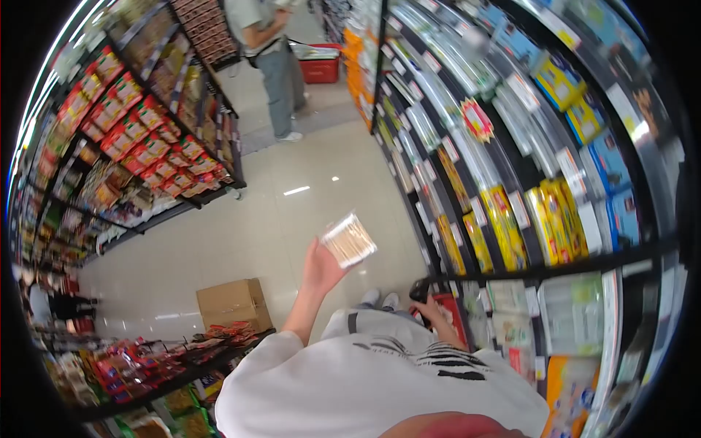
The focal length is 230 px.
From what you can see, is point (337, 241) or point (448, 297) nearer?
point (337, 241)

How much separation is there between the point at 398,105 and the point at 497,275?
3.067 feet

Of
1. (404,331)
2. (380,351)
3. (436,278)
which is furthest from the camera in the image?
(436,278)

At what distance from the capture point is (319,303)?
0.430 meters

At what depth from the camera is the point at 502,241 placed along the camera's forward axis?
62.3 cm

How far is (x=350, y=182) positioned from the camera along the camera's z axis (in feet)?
5.853

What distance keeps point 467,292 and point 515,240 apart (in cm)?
46.7

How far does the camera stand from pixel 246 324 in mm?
1019

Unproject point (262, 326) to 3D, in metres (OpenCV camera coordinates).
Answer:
(-0.562, 0.707, 1.185)

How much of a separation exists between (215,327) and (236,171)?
1.187 m

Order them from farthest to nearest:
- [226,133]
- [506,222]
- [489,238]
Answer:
[226,133]
[489,238]
[506,222]

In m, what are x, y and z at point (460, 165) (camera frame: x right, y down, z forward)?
(0.396, -0.172, 0.743)

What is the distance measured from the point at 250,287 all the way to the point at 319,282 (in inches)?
43.73

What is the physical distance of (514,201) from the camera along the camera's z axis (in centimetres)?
49.8

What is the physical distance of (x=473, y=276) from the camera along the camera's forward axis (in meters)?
0.843

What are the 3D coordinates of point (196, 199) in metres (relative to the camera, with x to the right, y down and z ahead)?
(-1.239, -0.102, 1.467)

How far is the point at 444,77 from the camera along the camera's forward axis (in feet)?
2.012

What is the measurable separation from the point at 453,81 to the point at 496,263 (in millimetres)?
636

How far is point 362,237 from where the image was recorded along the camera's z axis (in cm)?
37.0

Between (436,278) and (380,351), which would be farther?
(436,278)

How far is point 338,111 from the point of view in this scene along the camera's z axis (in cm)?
184.8

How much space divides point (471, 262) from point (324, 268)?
712 millimetres

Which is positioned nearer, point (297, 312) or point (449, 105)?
point (297, 312)
